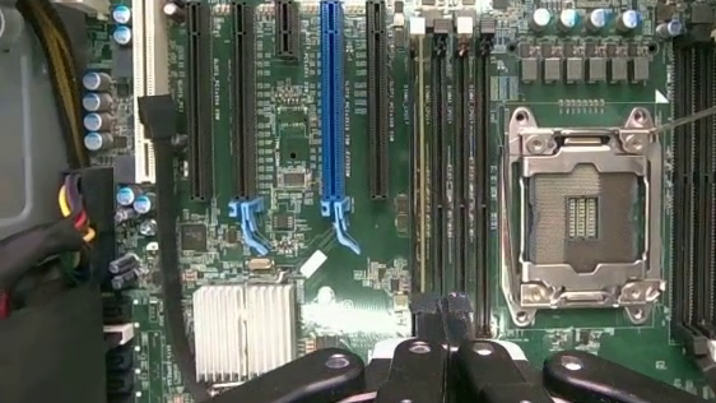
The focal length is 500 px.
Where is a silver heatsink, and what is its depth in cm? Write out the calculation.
Pixel: (242, 328)
Edge pixels: (194, 334), (297, 334)
Size in pixels = 297 − 194 = 103 px
True size ≈ 4.6 cm
Depth = focal length × true size ÷ size in pixels = 500 × 4.6 ÷ 103 = 22.3 cm
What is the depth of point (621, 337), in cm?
23.9
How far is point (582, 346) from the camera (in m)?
0.24
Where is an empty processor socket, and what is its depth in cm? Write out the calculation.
Pixel: (584, 212)
Edge pixels: (580, 128), (583, 306)
Size in pixels = √((583 − 580)² + (306 − 128)²) = 178 px
True size ≈ 8.3 cm
Depth = focal length × true size ÷ size in pixels = 500 × 8.3 ÷ 178 = 23.3 cm
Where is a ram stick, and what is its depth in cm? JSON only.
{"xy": [421, 162], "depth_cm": 23.3}
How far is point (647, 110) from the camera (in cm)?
23.7
